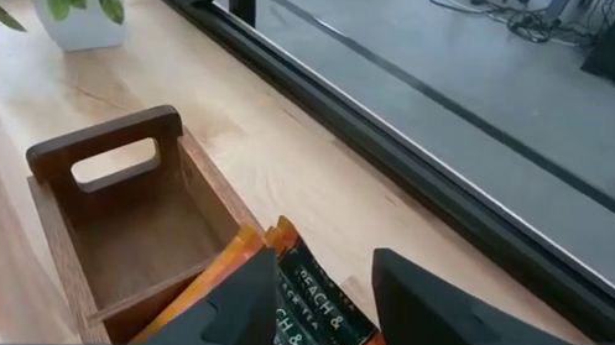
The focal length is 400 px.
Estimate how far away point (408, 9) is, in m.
2.425
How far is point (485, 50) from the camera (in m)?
2.168
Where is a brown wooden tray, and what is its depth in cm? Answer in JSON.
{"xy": [141, 225], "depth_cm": 21.9}
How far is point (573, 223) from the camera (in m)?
1.381
